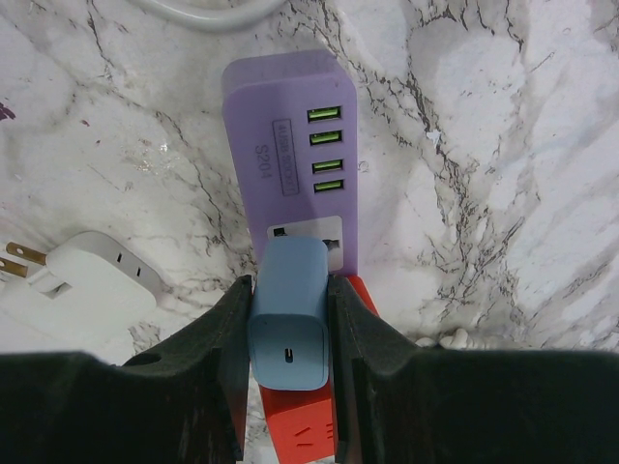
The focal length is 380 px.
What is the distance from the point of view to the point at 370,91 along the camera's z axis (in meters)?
0.168

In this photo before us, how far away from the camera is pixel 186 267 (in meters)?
0.212

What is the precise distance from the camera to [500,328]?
311 mm

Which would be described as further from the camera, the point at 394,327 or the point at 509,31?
the point at 394,327

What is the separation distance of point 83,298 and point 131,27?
0.132 m

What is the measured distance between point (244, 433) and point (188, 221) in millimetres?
124

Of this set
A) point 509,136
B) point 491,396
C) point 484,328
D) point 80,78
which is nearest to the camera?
point 491,396

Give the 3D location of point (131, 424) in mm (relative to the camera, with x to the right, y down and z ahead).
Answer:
(-21, 22, 44)

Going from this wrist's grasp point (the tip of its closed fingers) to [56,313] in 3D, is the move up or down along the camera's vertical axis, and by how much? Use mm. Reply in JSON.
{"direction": "down", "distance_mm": 22}

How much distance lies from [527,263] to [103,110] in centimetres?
27.0

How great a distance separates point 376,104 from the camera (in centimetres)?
17.2

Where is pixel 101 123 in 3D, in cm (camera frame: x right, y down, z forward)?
(-8.8, -4.6, 15.6)

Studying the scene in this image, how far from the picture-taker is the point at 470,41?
0.162m

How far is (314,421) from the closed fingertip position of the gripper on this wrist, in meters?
0.056

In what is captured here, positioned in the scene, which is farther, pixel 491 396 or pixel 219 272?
pixel 219 272

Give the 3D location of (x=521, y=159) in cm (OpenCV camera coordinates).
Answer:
(11.5, -4.1, 20.6)

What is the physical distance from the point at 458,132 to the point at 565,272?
0.541ft

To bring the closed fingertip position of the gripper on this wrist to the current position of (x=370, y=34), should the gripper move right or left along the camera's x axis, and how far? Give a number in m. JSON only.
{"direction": "right", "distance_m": 0.030}

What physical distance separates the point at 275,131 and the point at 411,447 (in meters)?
0.121

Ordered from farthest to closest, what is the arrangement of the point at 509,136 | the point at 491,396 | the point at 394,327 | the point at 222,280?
the point at 394,327
the point at 222,280
the point at 509,136
the point at 491,396

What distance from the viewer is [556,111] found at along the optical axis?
19.1cm

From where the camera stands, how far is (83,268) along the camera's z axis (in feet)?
0.593

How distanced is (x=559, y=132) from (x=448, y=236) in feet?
0.264

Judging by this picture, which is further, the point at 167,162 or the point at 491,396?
the point at 167,162

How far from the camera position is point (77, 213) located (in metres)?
0.179

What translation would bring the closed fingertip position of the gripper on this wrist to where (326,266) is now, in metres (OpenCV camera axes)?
(0.011, -0.008, -0.006)

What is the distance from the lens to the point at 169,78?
0.492 ft
